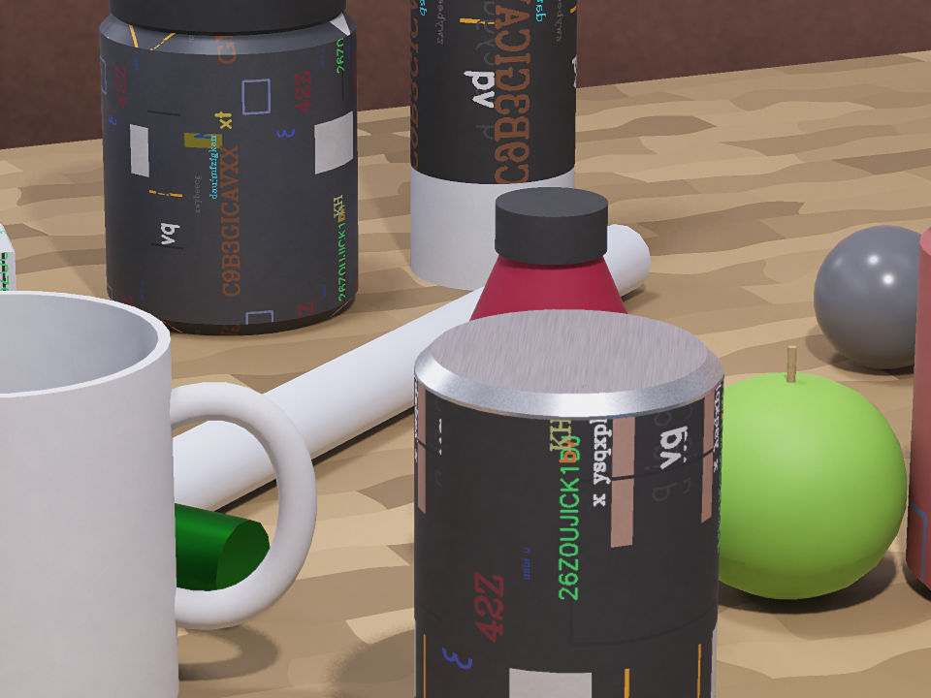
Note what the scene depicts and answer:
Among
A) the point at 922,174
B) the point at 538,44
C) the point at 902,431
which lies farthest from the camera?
the point at 922,174

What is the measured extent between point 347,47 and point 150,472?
13.95 inches

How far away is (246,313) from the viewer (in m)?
1.19

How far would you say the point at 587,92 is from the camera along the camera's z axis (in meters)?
1.54

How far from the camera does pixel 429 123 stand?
124.5 centimetres

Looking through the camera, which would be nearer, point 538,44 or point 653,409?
point 653,409

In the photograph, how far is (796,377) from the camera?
38.00 inches

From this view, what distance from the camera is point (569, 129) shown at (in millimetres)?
1254

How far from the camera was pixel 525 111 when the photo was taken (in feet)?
4.05

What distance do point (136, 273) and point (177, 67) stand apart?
0.08 meters

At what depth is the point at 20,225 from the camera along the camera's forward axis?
1335mm

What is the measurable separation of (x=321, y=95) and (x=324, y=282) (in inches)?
2.63

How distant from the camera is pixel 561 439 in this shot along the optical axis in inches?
31.37

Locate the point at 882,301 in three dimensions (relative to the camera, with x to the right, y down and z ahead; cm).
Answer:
(13.7, -1.6, 114.1)

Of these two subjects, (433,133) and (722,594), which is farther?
(433,133)

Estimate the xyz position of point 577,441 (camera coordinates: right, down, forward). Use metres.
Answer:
(0.026, 0.021, 0.797)

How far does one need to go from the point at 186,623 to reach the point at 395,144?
0.58 meters

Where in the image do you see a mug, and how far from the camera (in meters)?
[114,500], 0.859 meters
